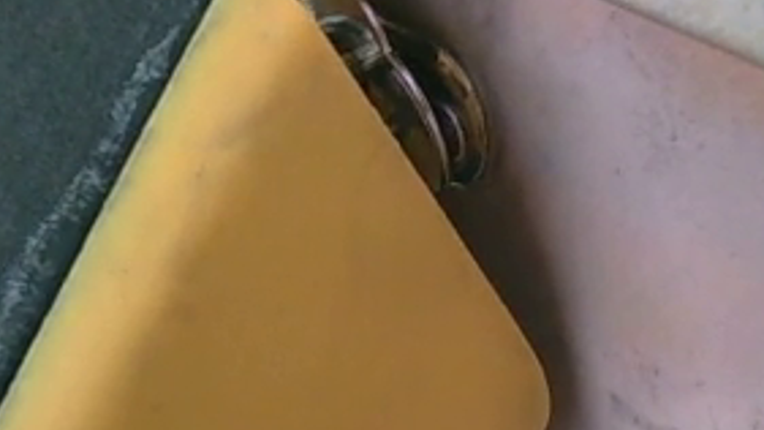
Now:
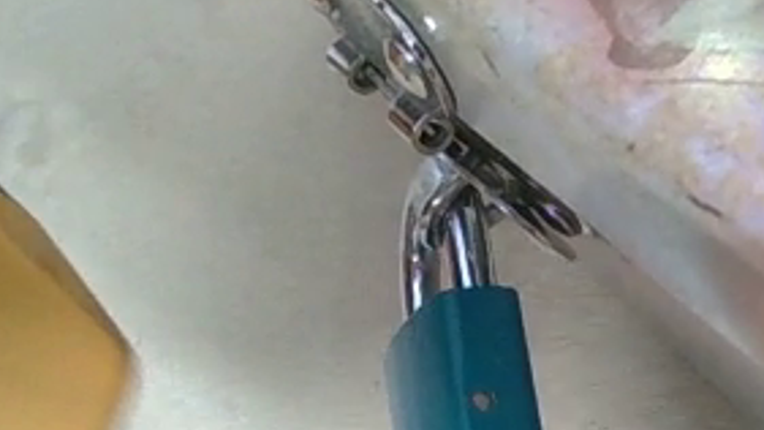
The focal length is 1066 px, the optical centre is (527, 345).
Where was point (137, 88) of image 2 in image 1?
hidden
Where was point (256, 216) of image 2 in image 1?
out of view
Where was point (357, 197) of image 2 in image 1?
out of view
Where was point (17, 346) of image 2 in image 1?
moved
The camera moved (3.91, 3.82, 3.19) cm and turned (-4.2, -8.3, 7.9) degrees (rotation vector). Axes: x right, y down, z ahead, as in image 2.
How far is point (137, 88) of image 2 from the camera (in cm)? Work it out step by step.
In image 1: hidden, so can't triangulate
Depth ≈ 22.5 cm
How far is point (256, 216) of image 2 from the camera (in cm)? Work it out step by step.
In image 1: out of view, so can't triangulate
Depth ≈ 19.0 cm
